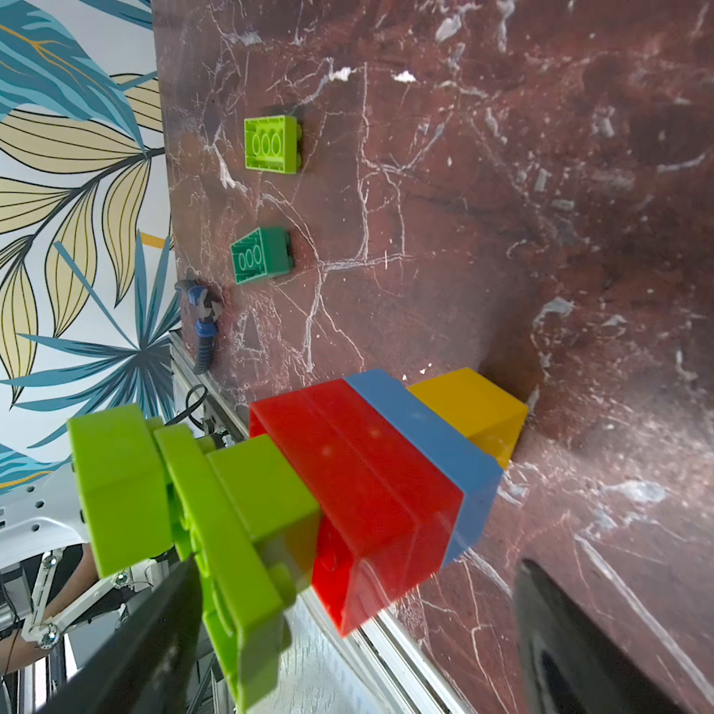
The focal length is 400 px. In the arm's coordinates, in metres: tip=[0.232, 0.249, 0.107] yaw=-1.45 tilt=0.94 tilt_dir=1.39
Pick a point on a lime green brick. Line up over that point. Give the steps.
Lime green brick: at (119, 469)
Where the gripper would land: (356, 580)
Error right in the image ≈ -0.051 m
Error up in the image ≈ 0.017 m
Image right, in the arm's axes = (cos(yaw), sin(yaw)) = (cos(-1.45), sin(-1.45)) = (0.121, -0.993)
Image up, in the arm's axes = (-sin(yaw), cos(yaw)) = (0.993, 0.121)
Move = error right · image right + error up · image up = -0.051 · (0.121, -0.993) + 0.017 · (0.993, 0.121) = (0.011, 0.053) m
Target = tip + move = (0.232, 0.249) + (0.011, 0.053) = (0.243, 0.302) m
Length of the move = √(0.011² + 0.053²) = 0.054 m
Lined up before the move (within 0.02 m)? 0.054 ≥ 0.02, so no
